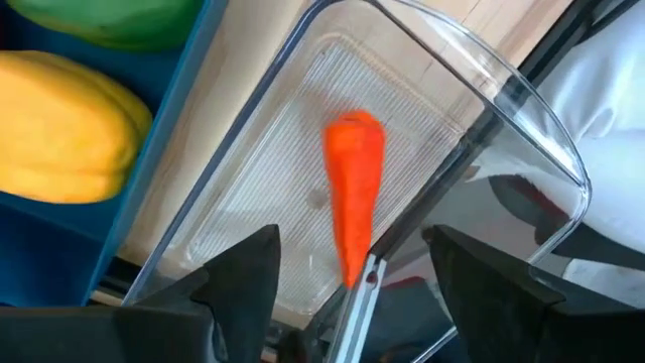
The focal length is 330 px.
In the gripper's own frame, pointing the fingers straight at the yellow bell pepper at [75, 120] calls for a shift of 13cm to the left and 3cm up.
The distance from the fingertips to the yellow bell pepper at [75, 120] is 15cm.
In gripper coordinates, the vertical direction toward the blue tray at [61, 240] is down.
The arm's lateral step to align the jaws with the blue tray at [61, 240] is 21cm to the left.
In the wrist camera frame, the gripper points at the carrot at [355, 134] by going up.
